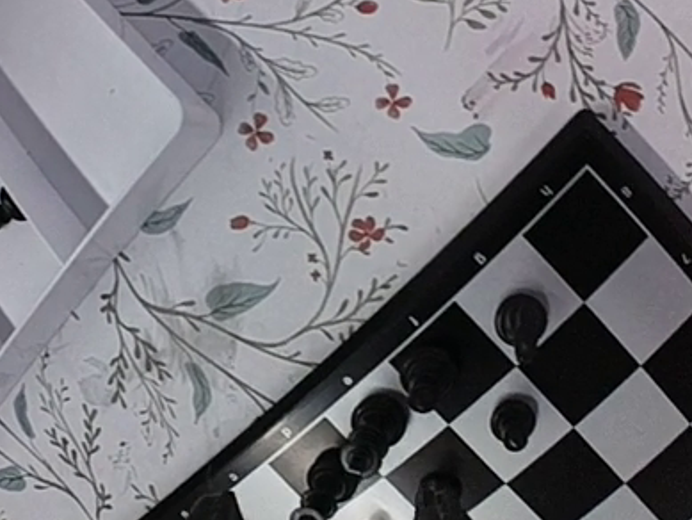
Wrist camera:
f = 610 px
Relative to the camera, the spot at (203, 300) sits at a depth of 24.2 centimetres.
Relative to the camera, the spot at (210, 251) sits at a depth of 23.9 centimetres.
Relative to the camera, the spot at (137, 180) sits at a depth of 20.3 centimetres.
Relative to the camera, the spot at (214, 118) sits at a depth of 22.4 centimetres.
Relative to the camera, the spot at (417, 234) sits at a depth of 22.1 centimetres.
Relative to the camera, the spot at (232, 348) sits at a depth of 24.1 centimetres.
